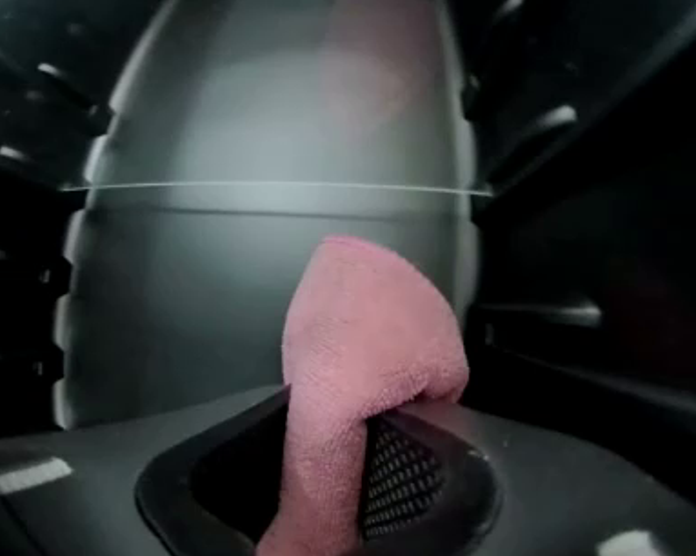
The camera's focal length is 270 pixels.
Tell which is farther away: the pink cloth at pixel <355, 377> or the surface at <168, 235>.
The surface at <168, 235>

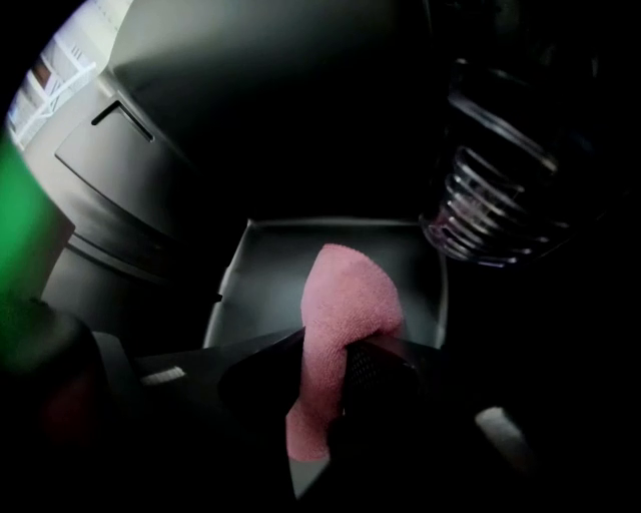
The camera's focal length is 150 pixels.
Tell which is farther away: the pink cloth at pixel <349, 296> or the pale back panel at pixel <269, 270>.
The pale back panel

